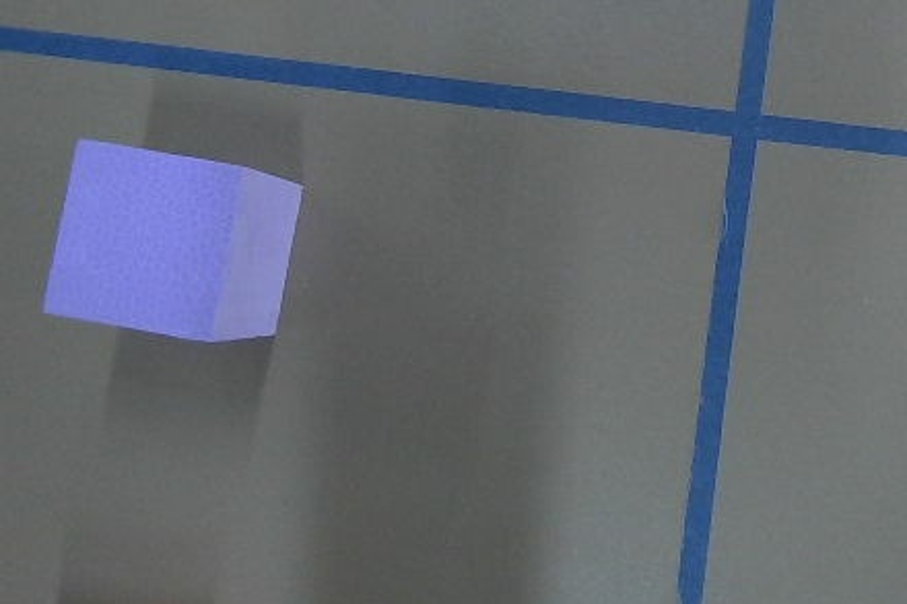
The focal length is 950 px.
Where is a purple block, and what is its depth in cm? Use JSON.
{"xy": [170, 240], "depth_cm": 32.2}
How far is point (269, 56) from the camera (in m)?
0.39
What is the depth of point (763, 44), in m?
0.38
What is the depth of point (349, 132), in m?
0.38
